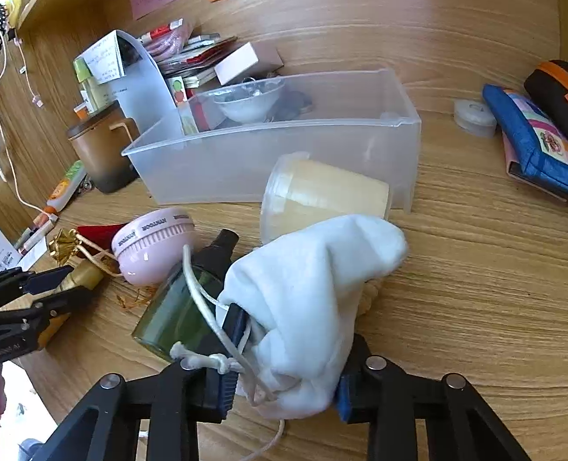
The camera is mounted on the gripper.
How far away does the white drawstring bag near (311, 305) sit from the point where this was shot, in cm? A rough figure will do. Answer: 8 centimetres
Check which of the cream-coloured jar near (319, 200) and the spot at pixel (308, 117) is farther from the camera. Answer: The spot at pixel (308, 117)
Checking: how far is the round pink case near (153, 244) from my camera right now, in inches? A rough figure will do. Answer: 6 inches
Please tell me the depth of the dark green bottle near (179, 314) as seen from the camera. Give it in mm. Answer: 128 millimetres
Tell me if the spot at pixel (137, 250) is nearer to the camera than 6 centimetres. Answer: No
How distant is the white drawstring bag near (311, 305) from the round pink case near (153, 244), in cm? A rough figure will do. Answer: 11 centimetres
